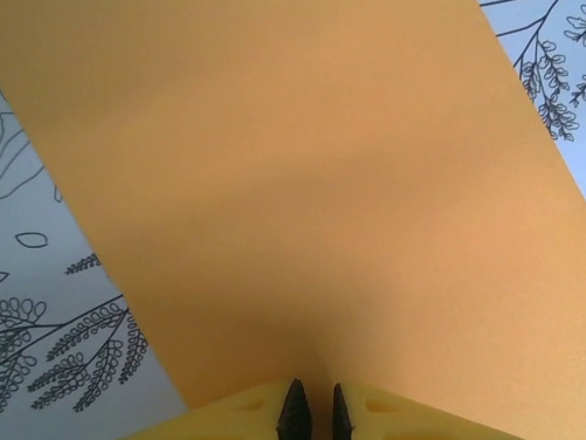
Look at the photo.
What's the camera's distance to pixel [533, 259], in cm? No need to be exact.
10 cm
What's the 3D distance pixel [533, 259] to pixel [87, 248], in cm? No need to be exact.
10 cm
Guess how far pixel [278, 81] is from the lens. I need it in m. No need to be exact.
0.10 m
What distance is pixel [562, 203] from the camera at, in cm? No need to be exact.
10 cm
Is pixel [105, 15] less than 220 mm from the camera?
yep
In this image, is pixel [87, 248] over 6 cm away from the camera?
yep
